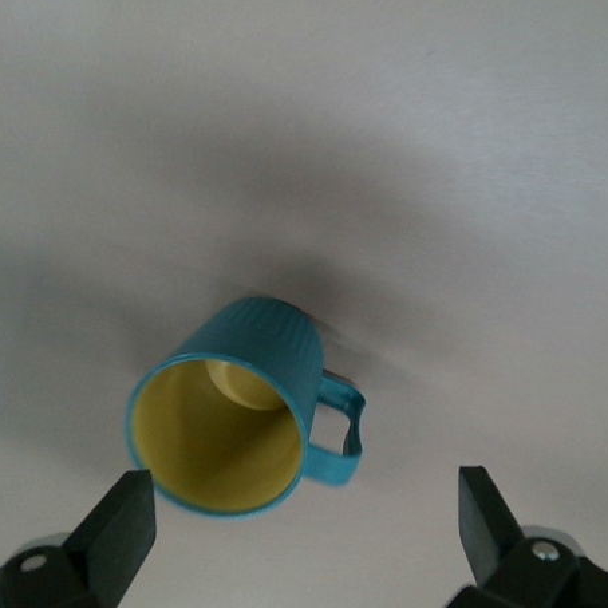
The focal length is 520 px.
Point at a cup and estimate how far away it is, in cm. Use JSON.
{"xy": [220, 417], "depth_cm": 29.5}
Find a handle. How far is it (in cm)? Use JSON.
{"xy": [342, 399], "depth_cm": 31.1}
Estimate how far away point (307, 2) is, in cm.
26.2
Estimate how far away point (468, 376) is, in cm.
30.6
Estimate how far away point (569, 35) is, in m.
0.254
